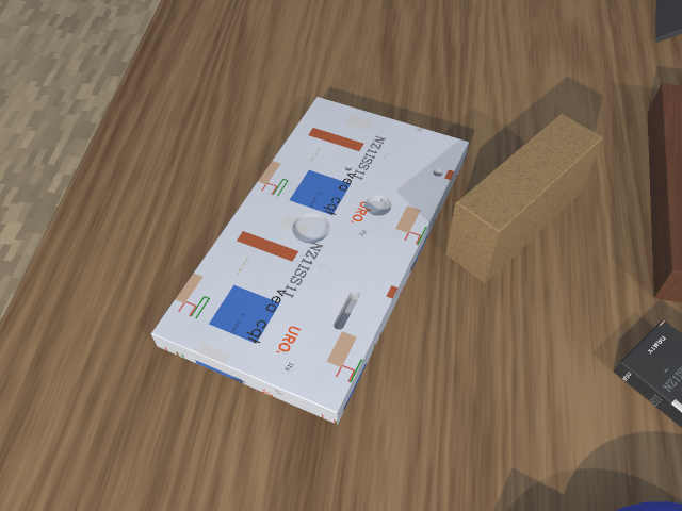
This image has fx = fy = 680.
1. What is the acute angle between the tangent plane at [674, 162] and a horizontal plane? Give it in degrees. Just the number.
0
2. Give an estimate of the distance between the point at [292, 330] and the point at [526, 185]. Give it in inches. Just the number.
5.9
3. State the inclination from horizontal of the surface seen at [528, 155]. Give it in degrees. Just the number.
0
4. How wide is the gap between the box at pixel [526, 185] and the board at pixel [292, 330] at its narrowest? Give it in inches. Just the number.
0.6
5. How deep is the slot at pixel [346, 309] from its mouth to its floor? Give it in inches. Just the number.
0.4
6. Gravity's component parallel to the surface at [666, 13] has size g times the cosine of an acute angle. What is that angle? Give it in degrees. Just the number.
54
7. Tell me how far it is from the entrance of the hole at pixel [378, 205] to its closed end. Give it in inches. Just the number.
0.2
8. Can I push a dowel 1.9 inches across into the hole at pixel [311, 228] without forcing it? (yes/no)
No
